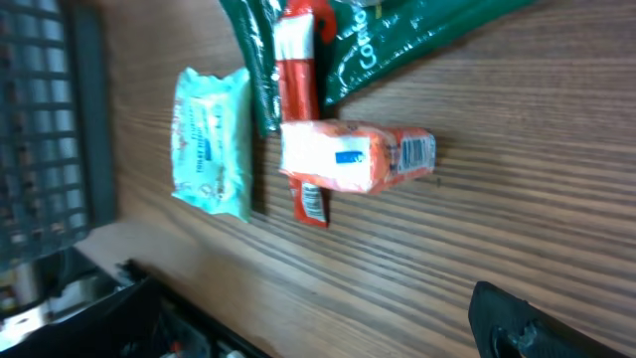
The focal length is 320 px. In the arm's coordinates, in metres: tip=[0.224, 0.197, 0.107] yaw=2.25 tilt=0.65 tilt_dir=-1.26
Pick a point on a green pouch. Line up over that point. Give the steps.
Green pouch: at (392, 31)
Where the gripper would land: (433, 203)
Error right in the image ≈ -0.025 m
Error up in the image ≈ 0.096 m
Image right, in the arm's axes = (cos(yaw), sin(yaw)) = (cos(2.25), sin(2.25)) = (-0.628, 0.778)
Image up, in the arm's axes = (-sin(yaw), cos(yaw)) = (-0.778, -0.628)
Move = error right · image right + error up · image up = -0.025 · (-0.628, 0.778) + 0.096 · (-0.778, -0.628) = (-0.059, -0.080) m
Target = tip + move = (0.224, 0.197) + (-0.059, -0.080) = (0.165, 0.117) m
Distance to move = √((-0.059)² + (-0.080)²) = 0.099 m
Lined up already (within 0.02 m)? 0.099 ≥ 0.02, so no
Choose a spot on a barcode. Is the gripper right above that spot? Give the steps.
Barcode: at (312, 198)
Where the gripper would land: (433, 203)
Error right in the image ≈ -0.081 m
Error up in the image ≈ -0.008 m
Image right, in the arm's axes = (cos(yaw), sin(yaw)) = (cos(2.25), sin(2.25)) = (-0.628, 0.778)
Image up, in the arm's axes = (-sin(yaw), cos(yaw)) = (-0.778, -0.628)
Move = error right · image right + error up · image up = -0.081 · (-0.628, 0.778) + (-0.008) · (-0.778, -0.628) = (0.057, -0.058) m
Target = tip + move = (0.224, 0.197) + (0.057, -0.058) = (0.281, 0.139) m
Distance to move = √(0.057² + (-0.058)²) = 0.081 m
Lined up (within 0.02 m)? 0.081 ≥ 0.02, so no
